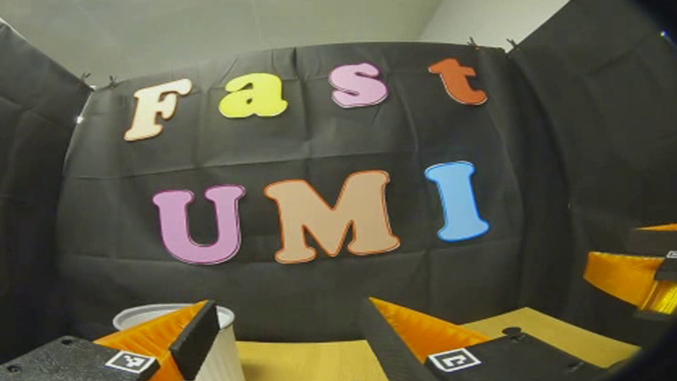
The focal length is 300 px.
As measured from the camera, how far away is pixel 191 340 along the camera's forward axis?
0.096m

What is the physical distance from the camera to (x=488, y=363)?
6.6cm

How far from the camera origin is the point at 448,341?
0.315ft

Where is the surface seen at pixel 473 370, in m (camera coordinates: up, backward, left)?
(-0.061, -0.064, -0.044)

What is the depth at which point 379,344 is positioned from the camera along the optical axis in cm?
12.2

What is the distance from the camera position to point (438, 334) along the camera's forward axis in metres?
0.102

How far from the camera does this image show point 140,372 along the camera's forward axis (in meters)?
0.053

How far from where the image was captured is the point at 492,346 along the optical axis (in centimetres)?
7.5

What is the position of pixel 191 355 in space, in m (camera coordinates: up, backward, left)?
(-0.081, -0.092, 0.058)

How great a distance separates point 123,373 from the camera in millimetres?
50

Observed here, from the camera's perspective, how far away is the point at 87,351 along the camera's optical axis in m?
0.053

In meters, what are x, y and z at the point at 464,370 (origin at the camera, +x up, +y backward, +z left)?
(-0.061, -0.065, -0.042)
